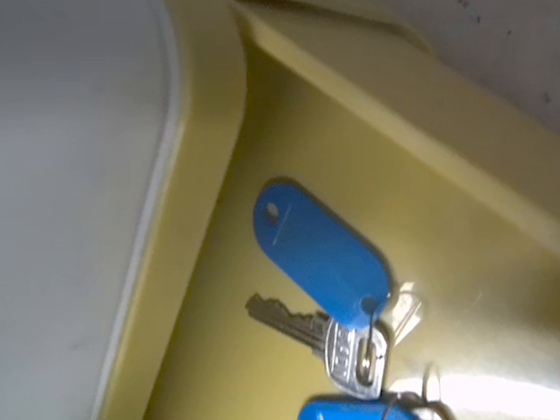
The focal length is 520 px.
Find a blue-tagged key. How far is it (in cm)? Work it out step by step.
Location: (306, 238)
Edge pixels: (259, 196), (380, 309)
Size in the image = √((380 − 259)² + (309 − 196)²) = 166 px
True size ≈ 4.9 cm
Distance = focal length × true size / size in the image = 520 × 4.9 / 166 = 15.3 cm
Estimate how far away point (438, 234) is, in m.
0.133
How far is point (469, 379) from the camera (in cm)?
13.8
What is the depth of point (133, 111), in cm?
6.2
